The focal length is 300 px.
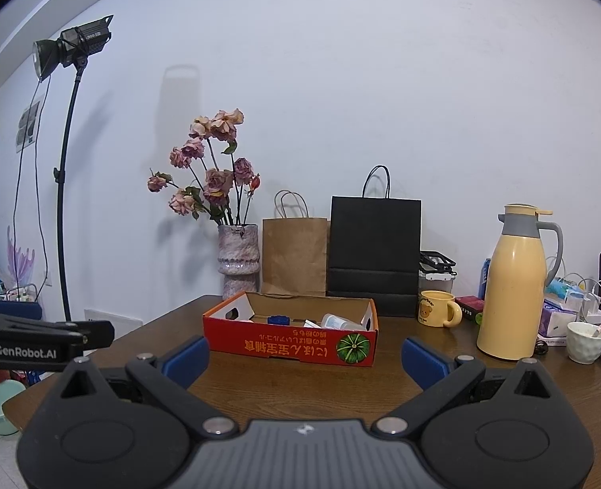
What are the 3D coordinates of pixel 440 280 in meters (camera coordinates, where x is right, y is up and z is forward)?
(0.397, -0.098, 0.767)

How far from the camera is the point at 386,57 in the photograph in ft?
2.80

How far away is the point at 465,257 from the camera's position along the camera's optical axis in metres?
0.86

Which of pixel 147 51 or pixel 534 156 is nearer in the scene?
pixel 534 156

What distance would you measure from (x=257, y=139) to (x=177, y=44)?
66.3 centimetres

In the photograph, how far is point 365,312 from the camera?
2.318ft

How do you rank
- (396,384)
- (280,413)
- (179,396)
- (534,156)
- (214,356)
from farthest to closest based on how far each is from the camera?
(534,156), (214,356), (396,384), (280,413), (179,396)

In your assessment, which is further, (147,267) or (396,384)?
(147,267)

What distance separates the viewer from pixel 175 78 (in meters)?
1.00

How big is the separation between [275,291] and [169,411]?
859 millimetres

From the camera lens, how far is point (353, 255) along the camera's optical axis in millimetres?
813

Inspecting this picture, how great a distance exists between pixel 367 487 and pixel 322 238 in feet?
2.79

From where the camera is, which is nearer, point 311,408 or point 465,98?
point 311,408

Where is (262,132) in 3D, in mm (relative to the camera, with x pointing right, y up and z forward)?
(-128, 383, 954)

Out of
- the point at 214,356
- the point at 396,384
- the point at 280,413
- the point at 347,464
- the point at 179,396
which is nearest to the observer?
the point at 347,464

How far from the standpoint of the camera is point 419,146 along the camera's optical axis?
2.825ft

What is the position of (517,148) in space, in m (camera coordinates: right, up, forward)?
(0.755, 0.358, 0.789)

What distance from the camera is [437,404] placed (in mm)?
59

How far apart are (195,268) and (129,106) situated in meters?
0.80

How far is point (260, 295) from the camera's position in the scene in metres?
0.76

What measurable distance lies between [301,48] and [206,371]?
104.8 cm

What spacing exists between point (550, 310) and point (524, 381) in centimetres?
68.0

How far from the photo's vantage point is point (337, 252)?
82.2 cm
